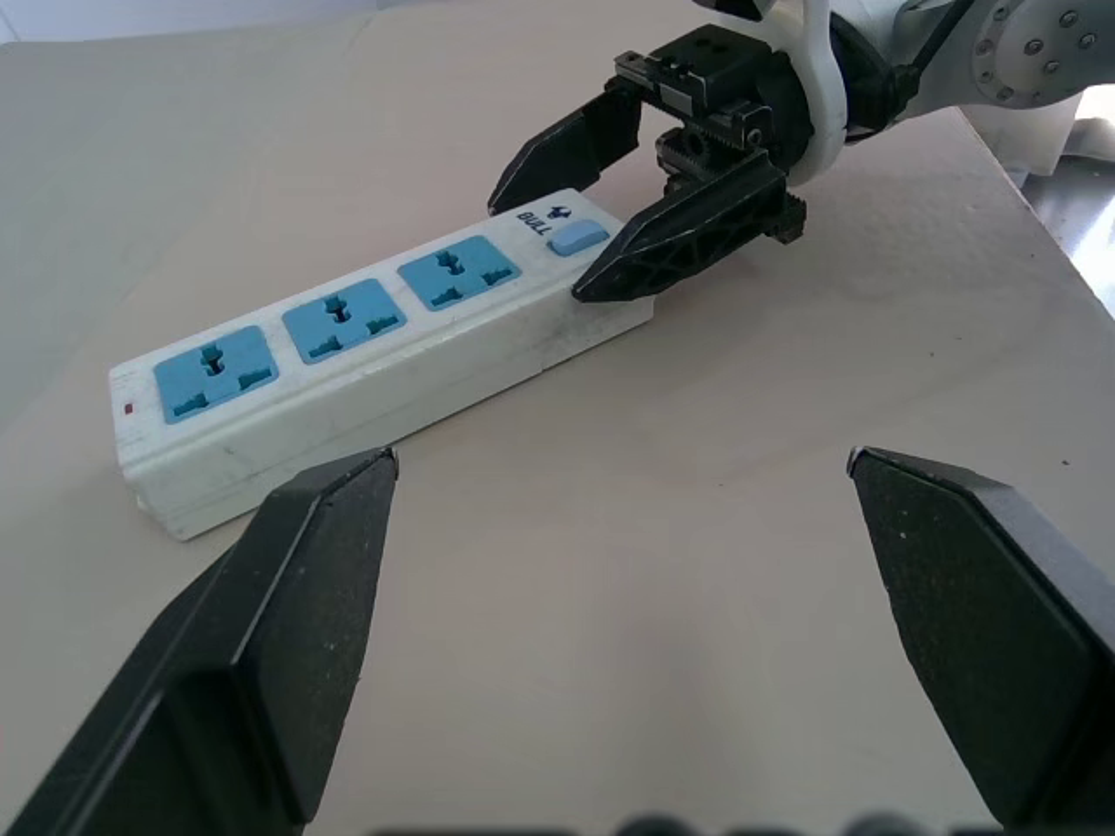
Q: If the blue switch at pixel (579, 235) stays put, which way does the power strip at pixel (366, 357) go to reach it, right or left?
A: right
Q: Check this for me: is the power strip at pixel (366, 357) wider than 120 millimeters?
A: No
